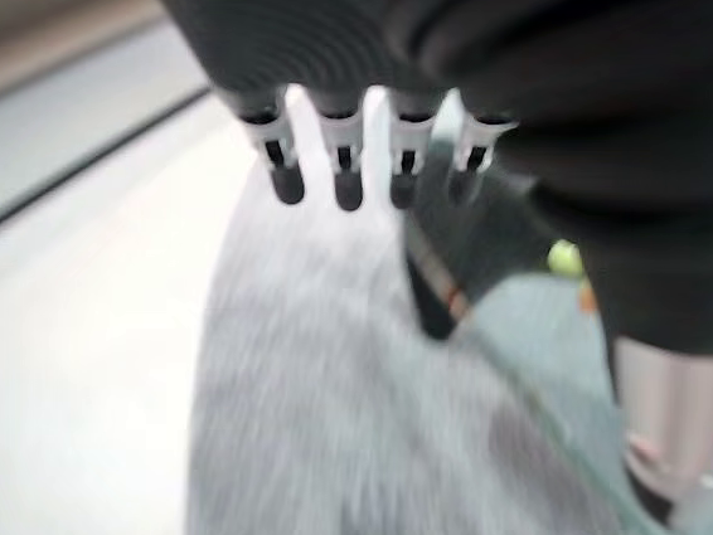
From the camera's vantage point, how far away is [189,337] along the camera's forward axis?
747 mm

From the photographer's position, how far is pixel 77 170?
1.007 metres

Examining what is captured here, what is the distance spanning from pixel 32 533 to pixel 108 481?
4.38 inches

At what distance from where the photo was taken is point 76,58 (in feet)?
3.053

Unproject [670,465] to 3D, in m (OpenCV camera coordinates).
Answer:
(0.112, 0.071, 0.131)

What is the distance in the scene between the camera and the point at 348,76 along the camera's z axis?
0.092m

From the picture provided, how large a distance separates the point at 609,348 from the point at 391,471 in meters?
0.514

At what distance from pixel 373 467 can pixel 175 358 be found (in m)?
0.406

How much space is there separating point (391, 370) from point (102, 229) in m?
0.781

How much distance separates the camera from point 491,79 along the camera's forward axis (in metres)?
0.061

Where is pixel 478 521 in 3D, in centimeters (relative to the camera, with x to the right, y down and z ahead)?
(16.1, 33.6, 49.5)

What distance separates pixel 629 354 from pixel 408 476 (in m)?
0.513

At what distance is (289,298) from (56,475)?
44.8 cm

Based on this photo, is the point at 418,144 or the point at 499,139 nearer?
the point at 499,139

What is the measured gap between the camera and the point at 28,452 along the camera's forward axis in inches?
24.94

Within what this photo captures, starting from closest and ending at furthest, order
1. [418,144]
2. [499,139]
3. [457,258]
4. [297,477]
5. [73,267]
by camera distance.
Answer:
[499,139] < [418,144] < [457,258] < [297,477] < [73,267]

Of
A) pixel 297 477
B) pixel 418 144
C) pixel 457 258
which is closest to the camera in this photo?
pixel 418 144

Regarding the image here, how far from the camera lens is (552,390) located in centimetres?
23.0

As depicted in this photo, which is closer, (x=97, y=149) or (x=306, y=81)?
(x=306, y=81)

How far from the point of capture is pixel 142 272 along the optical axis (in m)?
0.873

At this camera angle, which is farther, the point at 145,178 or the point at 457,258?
the point at 145,178

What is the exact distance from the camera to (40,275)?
0.897 metres

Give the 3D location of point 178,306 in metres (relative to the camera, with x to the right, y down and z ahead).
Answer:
(-0.351, 0.079, 0.801)
